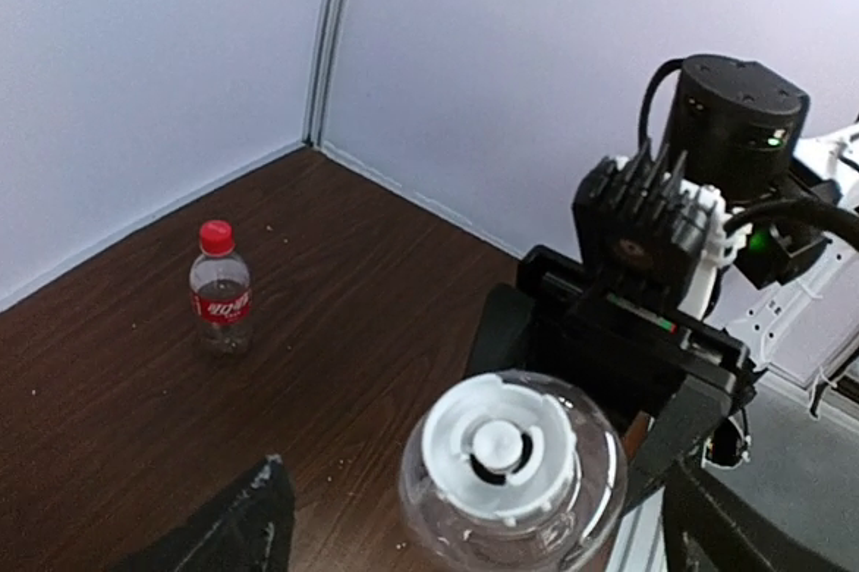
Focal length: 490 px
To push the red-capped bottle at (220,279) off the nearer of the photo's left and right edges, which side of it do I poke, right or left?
right
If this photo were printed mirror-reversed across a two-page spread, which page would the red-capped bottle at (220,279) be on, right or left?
right
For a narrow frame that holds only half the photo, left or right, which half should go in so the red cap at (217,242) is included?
left
